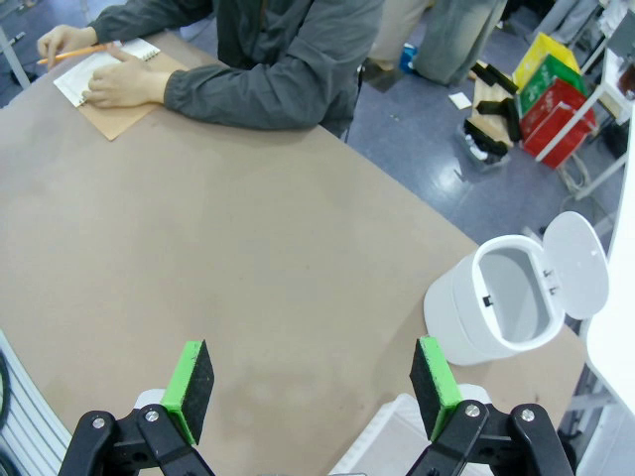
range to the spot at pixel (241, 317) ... 0.4m
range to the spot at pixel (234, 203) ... 0.5m
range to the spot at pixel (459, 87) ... 2.0m
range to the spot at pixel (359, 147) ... 1.7m
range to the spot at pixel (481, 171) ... 1.8m
